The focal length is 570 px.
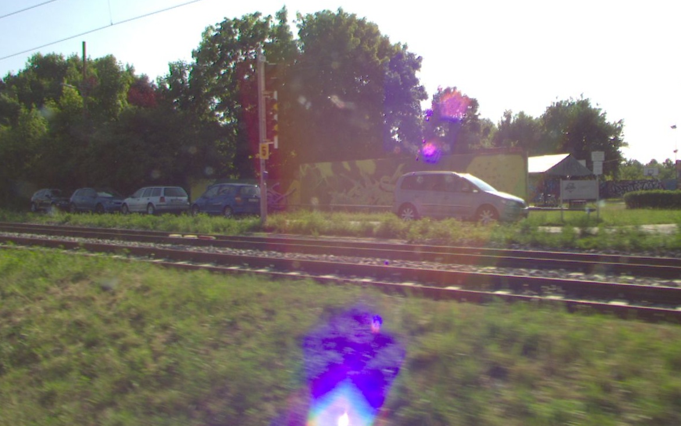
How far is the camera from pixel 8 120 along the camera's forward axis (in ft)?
160

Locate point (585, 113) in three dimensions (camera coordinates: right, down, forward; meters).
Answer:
(29.78, -11.66, 66.46)

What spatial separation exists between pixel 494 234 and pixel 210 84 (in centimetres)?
3207

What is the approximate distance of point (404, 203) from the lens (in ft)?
59.8

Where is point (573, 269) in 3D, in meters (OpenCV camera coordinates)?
(3.27, 0.76, 7.74)

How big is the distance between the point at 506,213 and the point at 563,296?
34.3 ft

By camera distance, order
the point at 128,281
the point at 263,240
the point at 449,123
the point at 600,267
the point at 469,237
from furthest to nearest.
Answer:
the point at 449,123 → the point at 263,240 → the point at 469,237 → the point at 600,267 → the point at 128,281

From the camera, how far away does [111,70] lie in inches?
1484

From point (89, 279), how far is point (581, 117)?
69.2 m

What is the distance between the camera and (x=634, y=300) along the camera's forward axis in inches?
226

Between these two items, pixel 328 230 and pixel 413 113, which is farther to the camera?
pixel 413 113

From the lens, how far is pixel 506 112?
6949cm

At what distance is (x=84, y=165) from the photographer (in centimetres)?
3575

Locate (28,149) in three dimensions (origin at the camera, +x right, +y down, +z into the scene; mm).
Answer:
(-22000, -4349, 43013)

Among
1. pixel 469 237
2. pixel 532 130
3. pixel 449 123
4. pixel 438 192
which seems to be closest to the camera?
pixel 469 237

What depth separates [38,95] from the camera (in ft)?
163

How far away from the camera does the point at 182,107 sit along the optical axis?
4025 centimetres

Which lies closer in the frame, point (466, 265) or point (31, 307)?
point (31, 307)

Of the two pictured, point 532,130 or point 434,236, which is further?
point 532,130

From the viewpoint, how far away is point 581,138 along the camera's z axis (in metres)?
67.3

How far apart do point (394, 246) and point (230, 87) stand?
3148 cm

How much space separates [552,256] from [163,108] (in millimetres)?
33439

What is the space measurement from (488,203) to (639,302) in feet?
35.3
